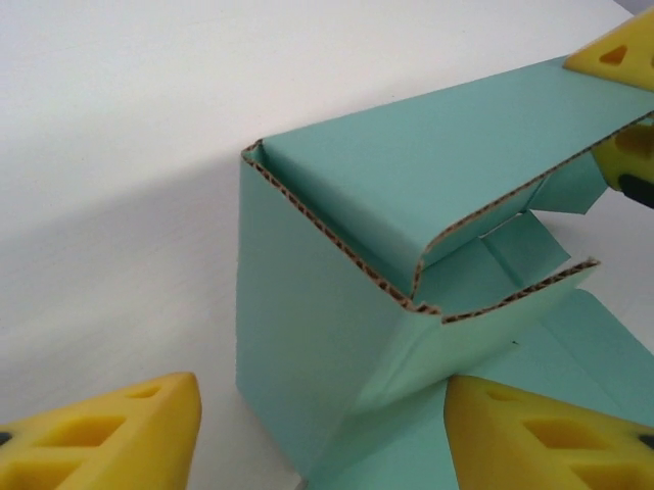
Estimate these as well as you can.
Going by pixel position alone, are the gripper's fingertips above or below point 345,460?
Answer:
above
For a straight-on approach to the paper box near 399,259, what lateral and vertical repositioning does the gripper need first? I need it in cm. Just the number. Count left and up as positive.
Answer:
[-0.9, 4.4]
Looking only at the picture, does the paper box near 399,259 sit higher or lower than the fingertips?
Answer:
higher
